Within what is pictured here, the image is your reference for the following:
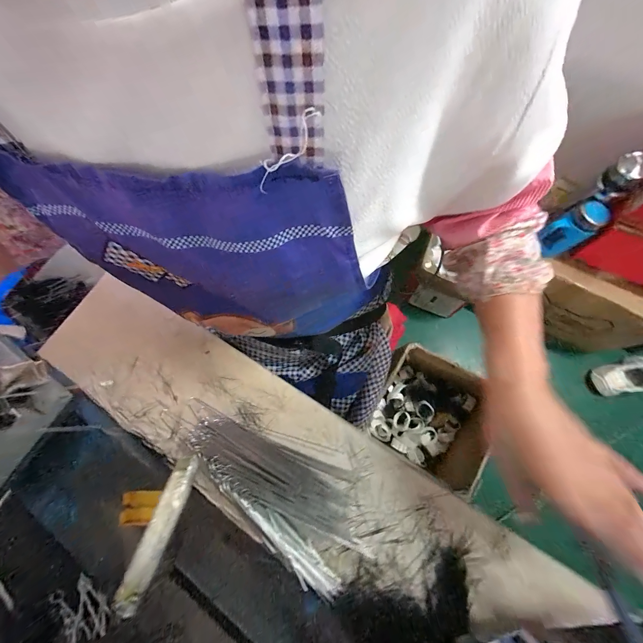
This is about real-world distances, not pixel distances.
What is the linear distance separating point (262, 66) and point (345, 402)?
1.309 ft

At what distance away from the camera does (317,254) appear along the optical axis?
7.31 inches

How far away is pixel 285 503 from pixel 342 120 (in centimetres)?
34.6

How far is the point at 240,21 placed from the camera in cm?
10.5

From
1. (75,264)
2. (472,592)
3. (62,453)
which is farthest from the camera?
(75,264)

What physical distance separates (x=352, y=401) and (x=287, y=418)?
12.7cm

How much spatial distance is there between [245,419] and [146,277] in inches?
7.86

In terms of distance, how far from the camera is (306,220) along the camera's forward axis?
6.49 inches

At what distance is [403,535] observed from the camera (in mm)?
294

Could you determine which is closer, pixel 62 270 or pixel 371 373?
pixel 371 373

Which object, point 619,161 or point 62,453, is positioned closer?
point 62,453

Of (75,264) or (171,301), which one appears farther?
(75,264)

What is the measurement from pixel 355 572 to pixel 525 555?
6.87 inches

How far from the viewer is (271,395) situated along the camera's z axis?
0.355 meters

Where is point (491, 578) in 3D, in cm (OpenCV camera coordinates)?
(17.1, 25.9, 27.6)

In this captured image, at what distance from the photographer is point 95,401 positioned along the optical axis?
368 millimetres

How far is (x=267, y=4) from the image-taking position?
0.329 feet

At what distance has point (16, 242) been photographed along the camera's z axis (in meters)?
0.279

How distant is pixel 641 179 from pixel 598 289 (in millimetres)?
273

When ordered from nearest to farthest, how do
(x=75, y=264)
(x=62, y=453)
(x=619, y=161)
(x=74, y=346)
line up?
(x=62, y=453)
(x=74, y=346)
(x=619, y=161)
(x=75, y=264)

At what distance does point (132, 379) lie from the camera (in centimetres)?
38.0

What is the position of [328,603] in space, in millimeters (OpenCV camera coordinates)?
(7, 283, 275)

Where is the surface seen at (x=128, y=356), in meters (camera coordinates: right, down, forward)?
(-0.275, 0.050, 0.390)
